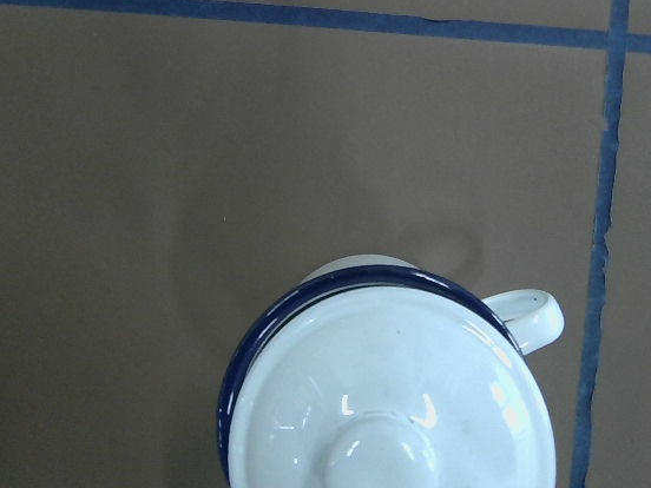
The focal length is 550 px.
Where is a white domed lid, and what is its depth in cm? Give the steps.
Location: (388, 394)
Opposite edges: (242, 387), (537, 387)
Size in the image = 537 - 242 = 295 px
True size ≈ 8.9 cm
Depth = focal length · true size / size in the image = 550 · 8.9 / 295 = 16.6 cm
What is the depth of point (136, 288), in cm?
28.9
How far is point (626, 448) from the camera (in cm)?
29.7
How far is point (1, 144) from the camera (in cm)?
28.5
